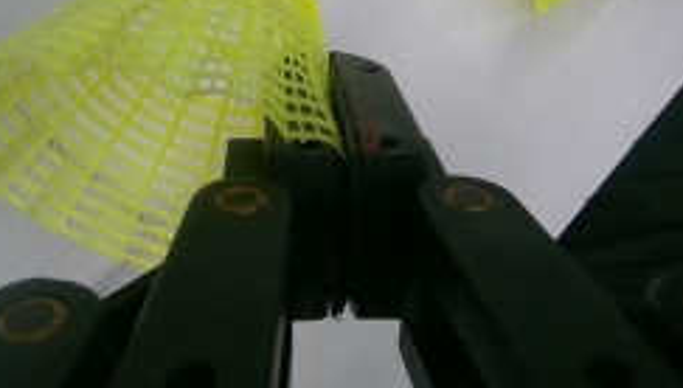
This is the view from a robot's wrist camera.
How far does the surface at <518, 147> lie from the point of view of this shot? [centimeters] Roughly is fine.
It's 28 centimetres away.
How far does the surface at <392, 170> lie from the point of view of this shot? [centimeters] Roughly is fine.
It's 9 centimetres away.
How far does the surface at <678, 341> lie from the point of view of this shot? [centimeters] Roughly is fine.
It's 6 centimetres away.
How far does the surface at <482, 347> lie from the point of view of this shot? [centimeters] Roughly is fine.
It's 6 centimetres away.
